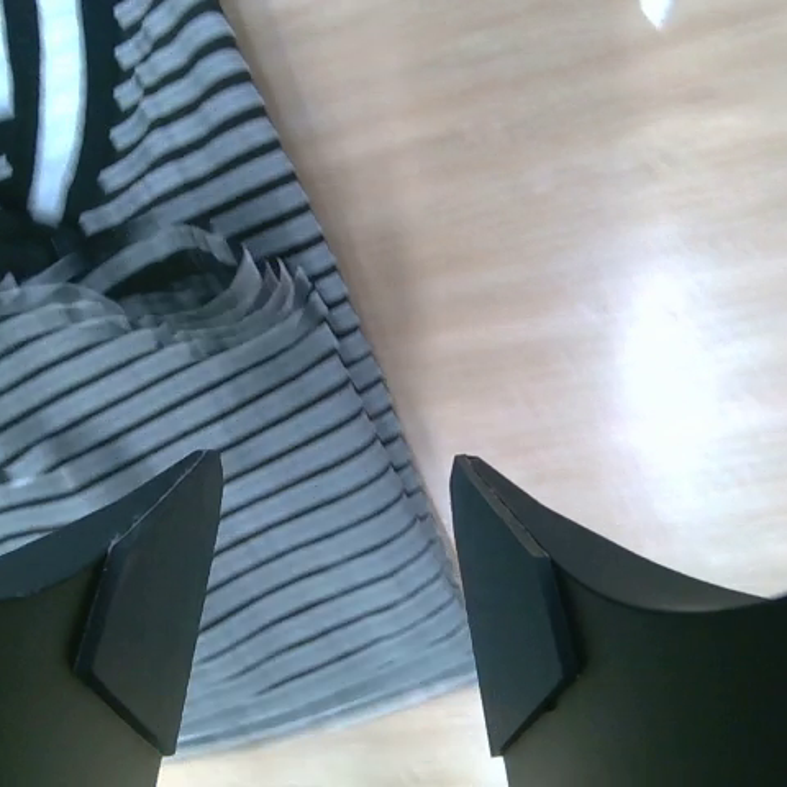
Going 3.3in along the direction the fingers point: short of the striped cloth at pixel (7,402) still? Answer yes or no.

No

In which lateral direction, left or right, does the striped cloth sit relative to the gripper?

Left, I think.

